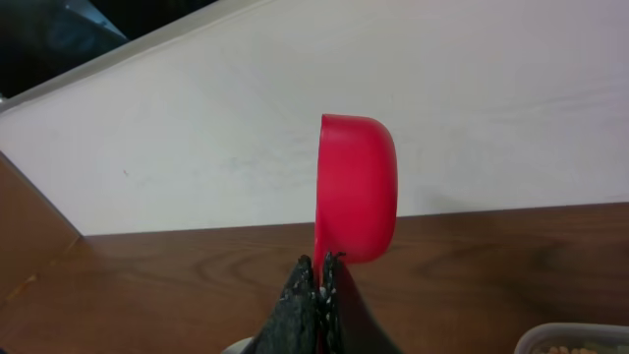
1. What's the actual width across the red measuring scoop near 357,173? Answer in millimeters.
27 millimeters.
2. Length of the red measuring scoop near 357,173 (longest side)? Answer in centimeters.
5.1 centimeters.
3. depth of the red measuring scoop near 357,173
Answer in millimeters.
103 millimeters.
